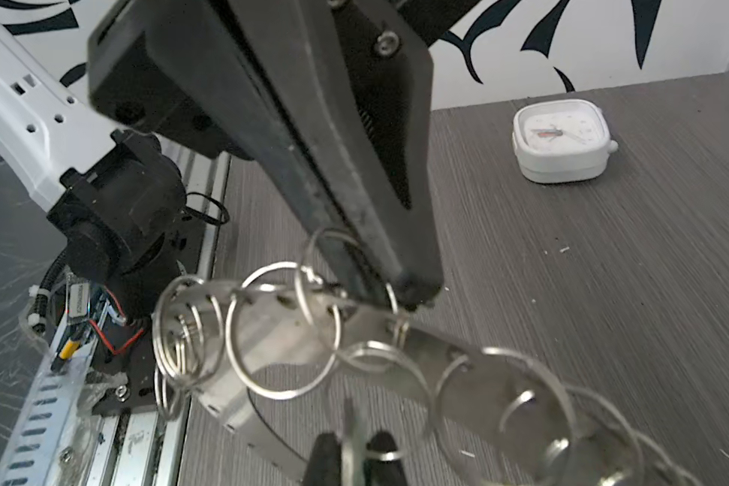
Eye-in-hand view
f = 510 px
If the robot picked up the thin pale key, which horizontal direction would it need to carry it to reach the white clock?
right

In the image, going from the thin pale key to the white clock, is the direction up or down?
up

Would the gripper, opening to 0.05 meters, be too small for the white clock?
yes

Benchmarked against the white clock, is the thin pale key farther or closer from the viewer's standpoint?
closer

